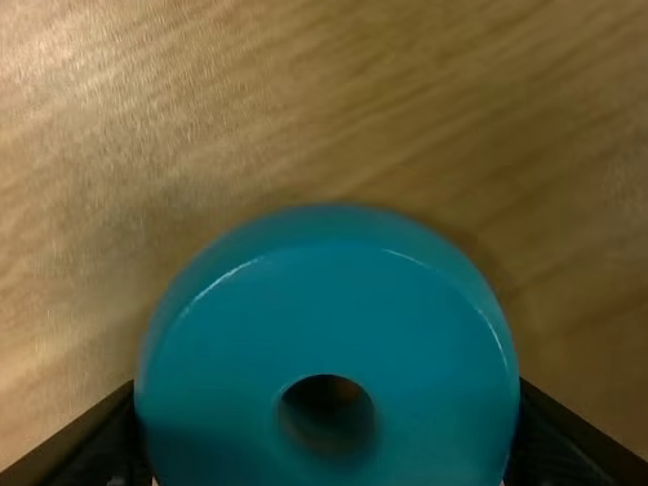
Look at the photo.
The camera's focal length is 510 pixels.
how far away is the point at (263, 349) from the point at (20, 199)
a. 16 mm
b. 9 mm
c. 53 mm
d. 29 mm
c

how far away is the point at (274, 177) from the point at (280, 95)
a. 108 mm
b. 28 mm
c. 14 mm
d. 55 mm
c

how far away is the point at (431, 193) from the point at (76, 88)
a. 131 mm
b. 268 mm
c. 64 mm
c

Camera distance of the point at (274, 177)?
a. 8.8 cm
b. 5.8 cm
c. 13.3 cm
a

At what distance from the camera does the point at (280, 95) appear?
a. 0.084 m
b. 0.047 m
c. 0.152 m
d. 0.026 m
a

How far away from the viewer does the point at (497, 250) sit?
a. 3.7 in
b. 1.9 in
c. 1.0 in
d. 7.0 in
a

